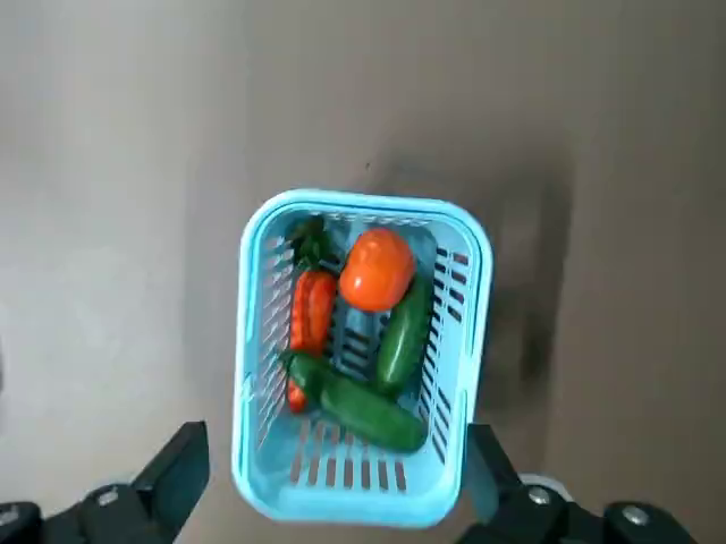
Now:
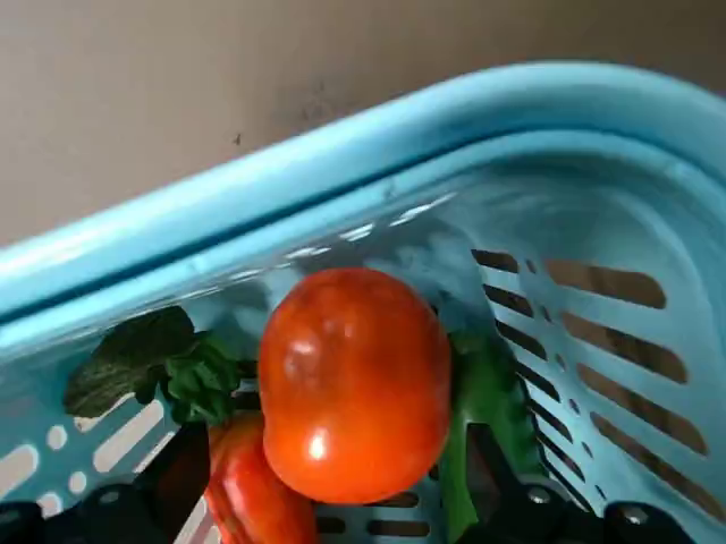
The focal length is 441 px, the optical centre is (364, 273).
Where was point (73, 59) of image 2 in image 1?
[319, 106]
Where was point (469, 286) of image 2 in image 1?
[429, 261]
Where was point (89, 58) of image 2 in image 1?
[326, 109]
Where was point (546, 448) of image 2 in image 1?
[430, 333]
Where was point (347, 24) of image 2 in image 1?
[429, 141]
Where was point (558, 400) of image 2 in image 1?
[441, 305]
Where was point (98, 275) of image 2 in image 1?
[370, 206]
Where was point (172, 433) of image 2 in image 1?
[291, 265]
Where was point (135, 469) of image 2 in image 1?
[285, 268]
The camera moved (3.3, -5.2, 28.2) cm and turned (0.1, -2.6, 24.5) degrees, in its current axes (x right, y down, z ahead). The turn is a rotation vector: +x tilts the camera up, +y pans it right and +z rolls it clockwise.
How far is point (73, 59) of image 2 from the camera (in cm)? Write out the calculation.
Match in image 1: (319, 106)
Lens distortion: small
Without the rotation = (319, 106) rotated by (-0.1, 2.6, -24.5) degrees = (274, 137)
Disparity in x = 274 - 73 = 201 px
Pixels from centre = 274 - 364 = -90 px
Depth = (focal length * move right - pixels from centre * move ahead) / disparity = (441 * 3.3 - (-90) * 28.2) / 201 = (1455.3 - (-2538)) / 201 = 3993.3 / 201 = 19.9 cm
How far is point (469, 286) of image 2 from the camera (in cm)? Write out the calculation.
Match in image 1: (429, 261)
Lens distortion: small
Without the rotation = (429, 261) rotated by (-0.1, 2.6, -24.5) degrees = (438, 231)
Disparity in y = 231 - 286 = -55 px
Pixels from centre = 231 - 273 = -42 px
Depth = (focal length * move down - pixels from centre * move ahead) / disparity = (441 * (-5.2) - (-42) * 28.2) / (-55) = (-2293.2 - (-1184.4)) / (-55) = -1108.8 / (-55) = 20.2 cm
